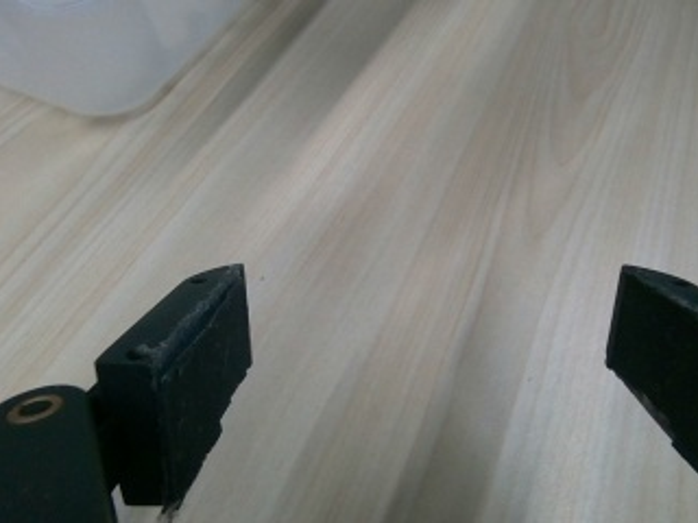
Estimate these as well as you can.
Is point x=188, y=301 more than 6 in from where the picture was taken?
no

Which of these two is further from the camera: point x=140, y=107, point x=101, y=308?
point x=140, y=107

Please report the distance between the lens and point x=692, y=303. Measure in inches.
2.8

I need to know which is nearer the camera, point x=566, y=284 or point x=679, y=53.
point x=566, y=284

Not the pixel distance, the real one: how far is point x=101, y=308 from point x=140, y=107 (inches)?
3.5

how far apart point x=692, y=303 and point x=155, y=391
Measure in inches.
3.2

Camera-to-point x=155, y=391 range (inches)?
2.5

